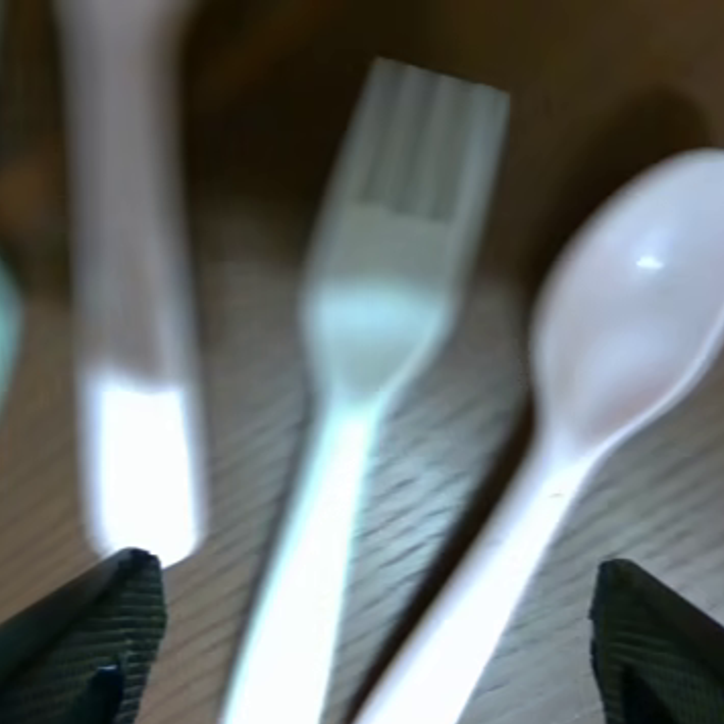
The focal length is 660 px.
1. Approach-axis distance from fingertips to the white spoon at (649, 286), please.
5 cm
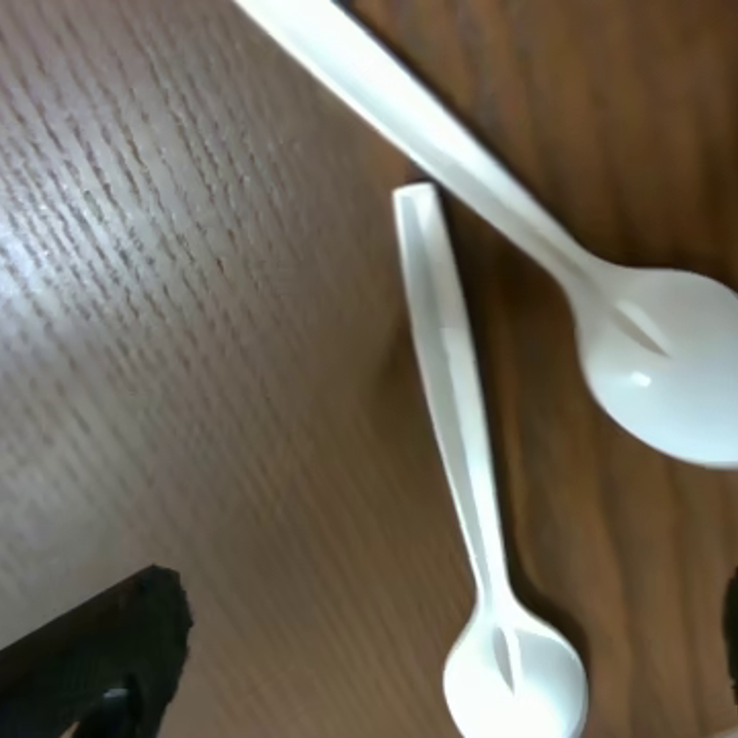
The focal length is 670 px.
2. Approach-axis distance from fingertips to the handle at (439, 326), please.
6 cm
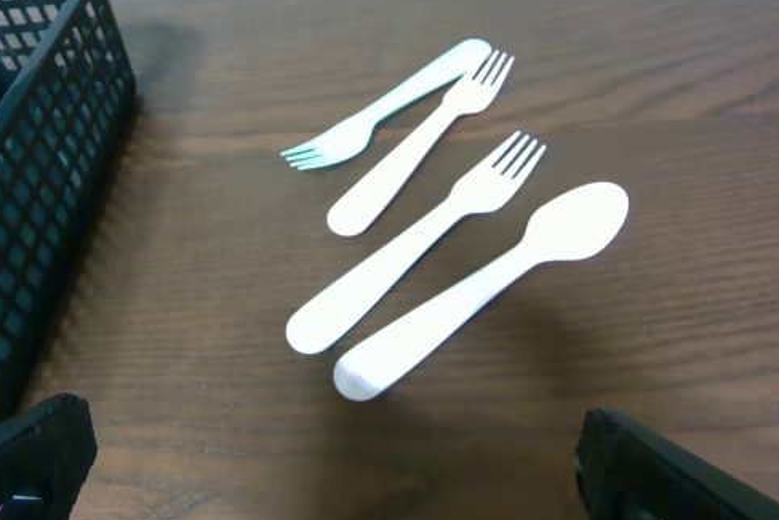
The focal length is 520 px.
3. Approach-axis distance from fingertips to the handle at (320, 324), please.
12 cm
